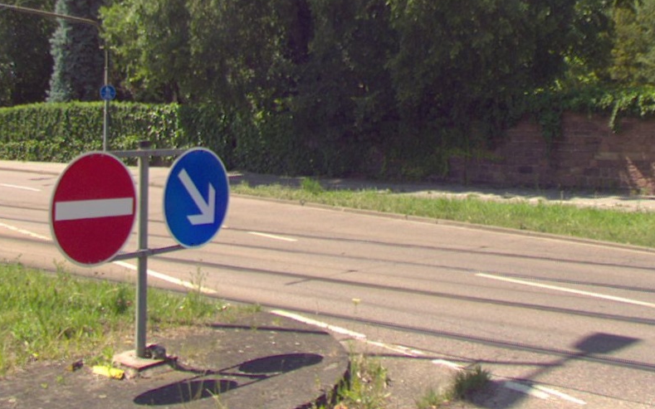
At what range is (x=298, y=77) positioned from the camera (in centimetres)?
2311

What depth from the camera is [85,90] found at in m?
35.9

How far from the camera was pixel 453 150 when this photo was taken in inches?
887

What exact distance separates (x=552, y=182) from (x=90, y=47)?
2296 cm

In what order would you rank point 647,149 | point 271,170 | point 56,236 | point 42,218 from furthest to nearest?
point 271,170 → point 647,149 → point 42,218 → point 56,236

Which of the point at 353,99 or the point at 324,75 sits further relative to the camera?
the point at 324,75

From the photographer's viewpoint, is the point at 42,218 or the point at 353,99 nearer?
the point at 42,218

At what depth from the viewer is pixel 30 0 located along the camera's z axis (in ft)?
155

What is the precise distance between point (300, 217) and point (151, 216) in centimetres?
286

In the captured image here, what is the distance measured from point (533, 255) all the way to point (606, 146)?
32.6 ft

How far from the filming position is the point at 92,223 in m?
14.7

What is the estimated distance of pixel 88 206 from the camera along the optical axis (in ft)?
58.7

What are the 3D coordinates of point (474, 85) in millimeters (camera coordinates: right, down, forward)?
(3676, -2923, 20846)

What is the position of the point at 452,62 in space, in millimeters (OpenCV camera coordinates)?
(3056, -3429, 20424)

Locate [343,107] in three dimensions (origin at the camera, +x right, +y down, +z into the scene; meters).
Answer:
(0.43, -2.67, 23.20)

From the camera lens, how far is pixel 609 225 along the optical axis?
1327 cm

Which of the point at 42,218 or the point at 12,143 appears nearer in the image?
the point at 42,218

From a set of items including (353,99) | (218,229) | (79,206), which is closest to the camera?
(218,229)

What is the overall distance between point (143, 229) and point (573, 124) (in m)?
11.6

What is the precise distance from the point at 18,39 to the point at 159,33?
26.7 metres

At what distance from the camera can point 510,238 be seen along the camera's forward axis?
42.0 ft

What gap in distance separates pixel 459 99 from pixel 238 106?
7.38 m

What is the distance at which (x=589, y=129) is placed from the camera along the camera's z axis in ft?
66.6
